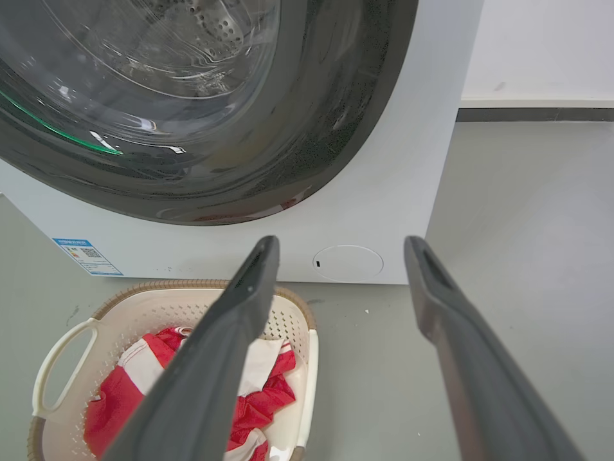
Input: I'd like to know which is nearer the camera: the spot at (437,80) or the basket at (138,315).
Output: spot at (437,80)
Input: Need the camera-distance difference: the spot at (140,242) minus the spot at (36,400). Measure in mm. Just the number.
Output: 172
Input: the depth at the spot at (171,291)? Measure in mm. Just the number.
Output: 472
